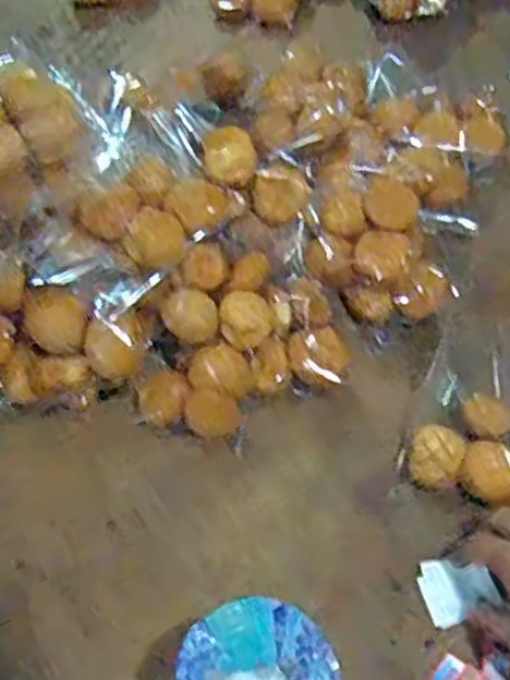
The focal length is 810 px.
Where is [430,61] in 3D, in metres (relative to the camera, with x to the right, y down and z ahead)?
(0.189, -0.299, 0.863)

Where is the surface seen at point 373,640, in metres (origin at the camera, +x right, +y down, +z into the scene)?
(0.090, 0.229, 0.615)

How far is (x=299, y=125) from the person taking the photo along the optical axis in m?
0.788

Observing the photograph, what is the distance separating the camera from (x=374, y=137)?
2.569ft

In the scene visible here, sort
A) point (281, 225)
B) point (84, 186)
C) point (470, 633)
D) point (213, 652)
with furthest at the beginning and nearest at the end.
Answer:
point (281, 225)
point (84, 186)
point (470, 633)
point (213, 652)

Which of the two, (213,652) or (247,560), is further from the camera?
(247,560)

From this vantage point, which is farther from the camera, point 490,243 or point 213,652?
point 490,243

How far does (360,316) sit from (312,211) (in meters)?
0.106

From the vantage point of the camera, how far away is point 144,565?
2.129 feet

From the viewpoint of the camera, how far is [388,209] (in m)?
0.722

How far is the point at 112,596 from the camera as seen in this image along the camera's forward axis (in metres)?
0.638

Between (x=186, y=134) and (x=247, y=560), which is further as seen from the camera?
(x=186, y=134)

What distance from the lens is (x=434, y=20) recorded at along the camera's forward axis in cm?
92.3

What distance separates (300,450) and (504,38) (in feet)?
1.737

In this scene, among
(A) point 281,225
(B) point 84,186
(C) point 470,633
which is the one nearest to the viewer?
(C) point 470,633

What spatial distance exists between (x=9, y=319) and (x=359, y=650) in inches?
14.84

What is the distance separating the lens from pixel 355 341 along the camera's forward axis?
723mm

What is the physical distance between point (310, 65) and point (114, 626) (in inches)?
24.35

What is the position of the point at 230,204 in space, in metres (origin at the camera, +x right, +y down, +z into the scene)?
(-0.022, -0.121, 0.721)

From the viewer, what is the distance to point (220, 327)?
67.6 centimetres

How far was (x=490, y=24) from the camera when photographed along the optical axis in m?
0.895

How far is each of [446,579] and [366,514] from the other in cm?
7.8

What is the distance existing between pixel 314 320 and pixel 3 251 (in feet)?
0.862
